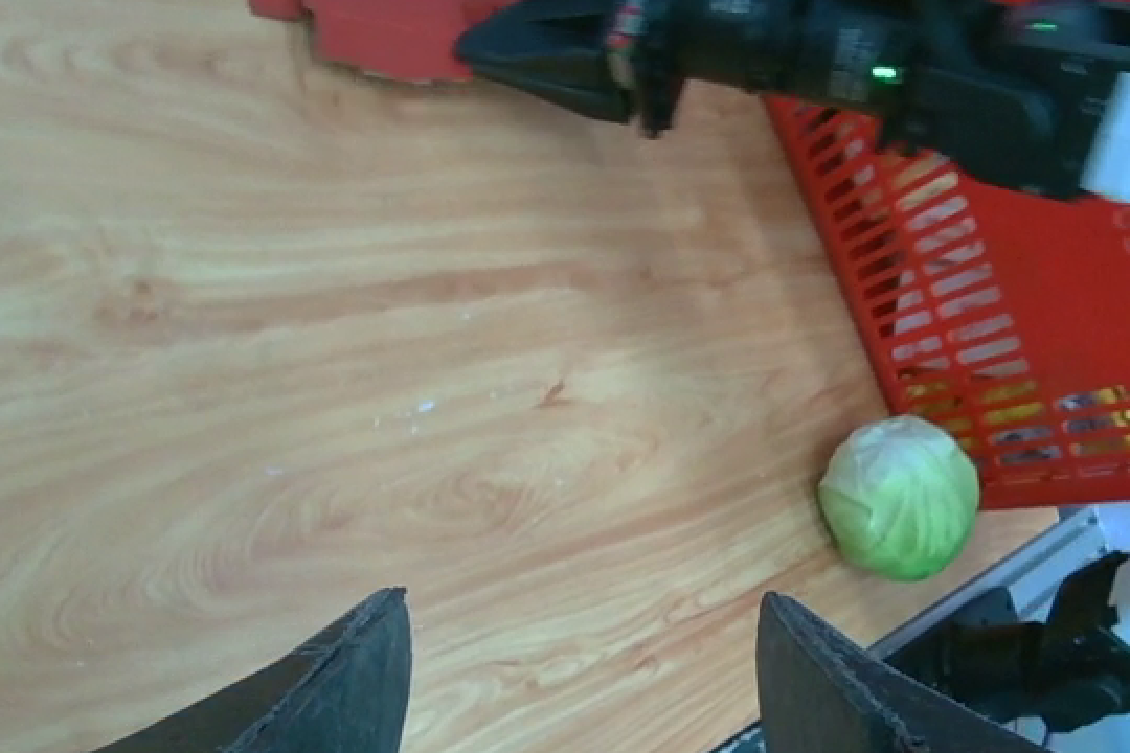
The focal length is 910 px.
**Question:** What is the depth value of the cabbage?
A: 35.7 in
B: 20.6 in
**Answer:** B

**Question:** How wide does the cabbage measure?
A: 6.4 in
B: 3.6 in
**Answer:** B

